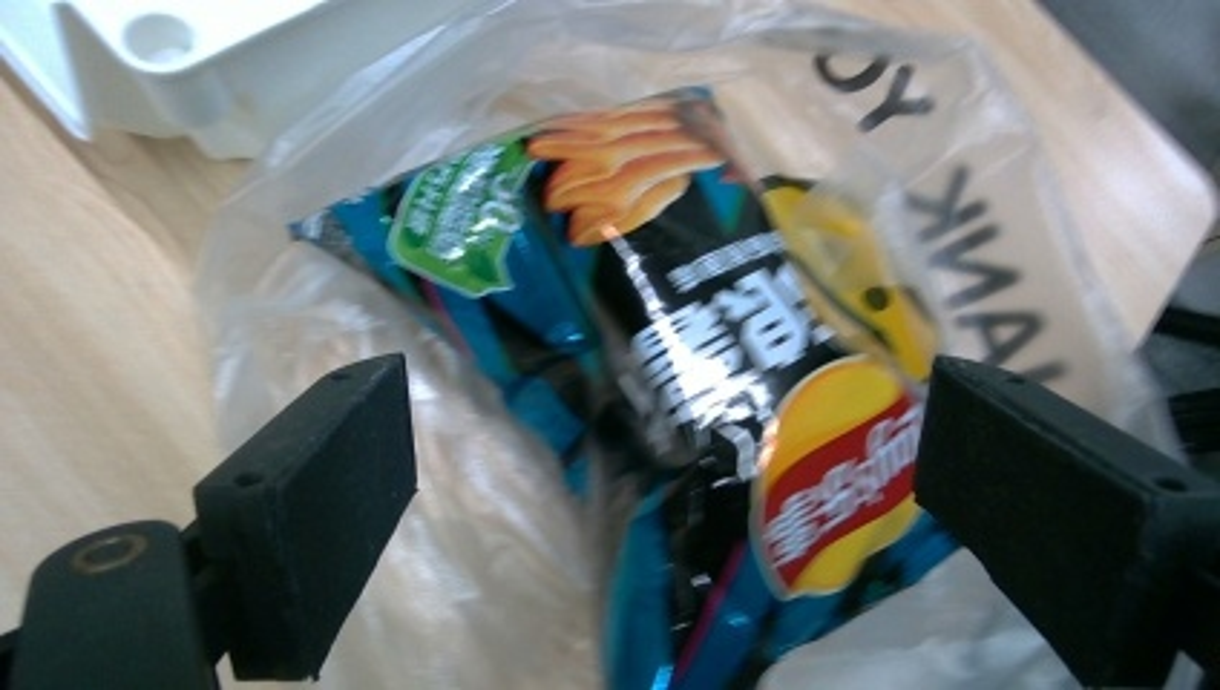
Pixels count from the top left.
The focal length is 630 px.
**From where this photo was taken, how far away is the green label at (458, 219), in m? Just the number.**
0.177

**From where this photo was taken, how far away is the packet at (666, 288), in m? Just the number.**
0.146

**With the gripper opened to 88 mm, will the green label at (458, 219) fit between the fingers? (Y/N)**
Y

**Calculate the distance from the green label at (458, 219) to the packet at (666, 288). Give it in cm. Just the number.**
6.8

